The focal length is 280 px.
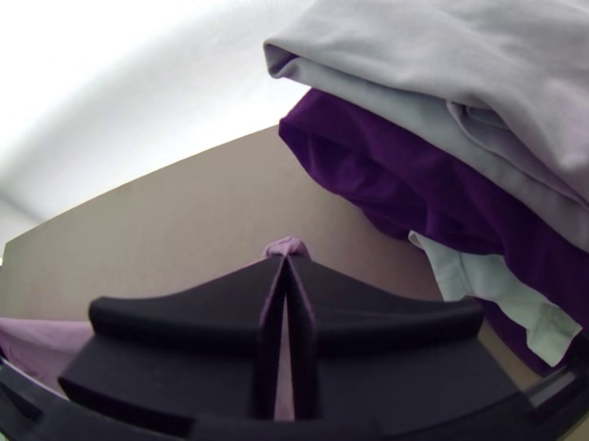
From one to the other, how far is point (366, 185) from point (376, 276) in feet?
0.35

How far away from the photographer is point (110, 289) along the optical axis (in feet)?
0.96

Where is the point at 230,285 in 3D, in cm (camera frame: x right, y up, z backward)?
(-1.5, -1.6, -6.5)

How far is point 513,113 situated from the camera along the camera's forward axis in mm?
67

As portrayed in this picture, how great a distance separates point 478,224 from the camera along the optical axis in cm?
10.6

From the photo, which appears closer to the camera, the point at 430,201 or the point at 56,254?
the point at 430,201

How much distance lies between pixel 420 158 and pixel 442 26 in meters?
0.06

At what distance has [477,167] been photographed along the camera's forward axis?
0.09 meters

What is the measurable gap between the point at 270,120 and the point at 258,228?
146 millimetres

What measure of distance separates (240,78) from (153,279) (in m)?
0.28

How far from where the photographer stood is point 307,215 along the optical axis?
0.26m

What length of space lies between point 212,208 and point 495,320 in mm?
293

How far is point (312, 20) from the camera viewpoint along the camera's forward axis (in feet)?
0.40

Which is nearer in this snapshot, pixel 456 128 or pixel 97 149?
pixel 456 128

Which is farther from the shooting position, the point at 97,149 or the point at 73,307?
the point at 97,149

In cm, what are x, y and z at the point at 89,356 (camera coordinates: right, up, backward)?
(-3.3, -2.4, -3.3)

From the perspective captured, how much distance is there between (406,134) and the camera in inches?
4.38

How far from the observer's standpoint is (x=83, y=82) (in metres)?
0.28

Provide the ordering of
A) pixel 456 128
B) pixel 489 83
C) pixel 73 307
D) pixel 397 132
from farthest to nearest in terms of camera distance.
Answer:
pixel 73 307 → pixel 397 132 → pixel 456 128 → pixel 489 83

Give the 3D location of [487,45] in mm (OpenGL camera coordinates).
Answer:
(75, 64, -72)

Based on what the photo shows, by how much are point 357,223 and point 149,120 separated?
0.34 meters

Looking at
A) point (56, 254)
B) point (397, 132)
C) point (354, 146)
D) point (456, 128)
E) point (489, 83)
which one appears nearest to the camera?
point (489, 83)

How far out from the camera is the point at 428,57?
0.277 feet
